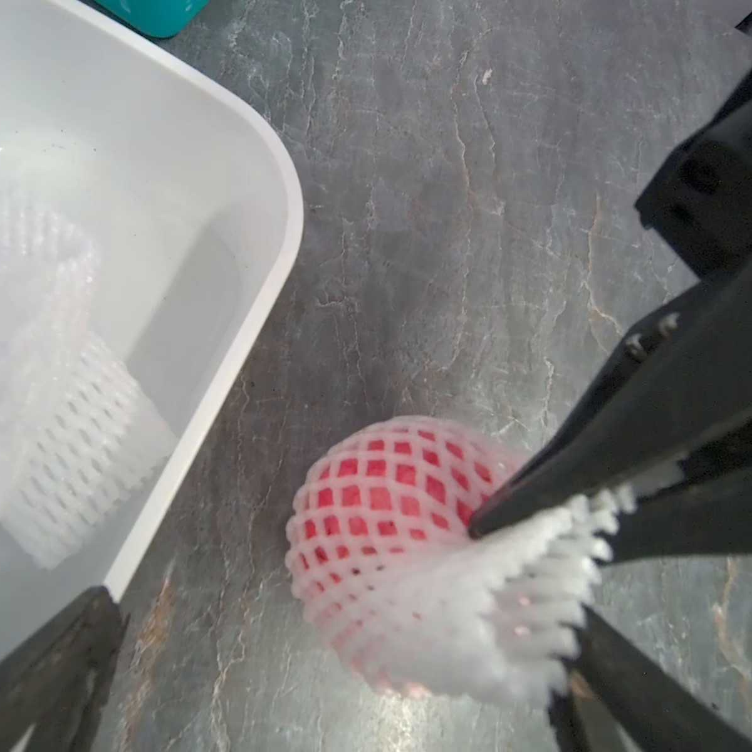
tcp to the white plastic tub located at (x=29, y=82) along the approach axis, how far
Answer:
5.6 inches
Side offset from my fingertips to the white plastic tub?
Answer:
Left 4.7 inches
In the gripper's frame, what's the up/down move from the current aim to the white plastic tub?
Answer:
Up 4.3 inches
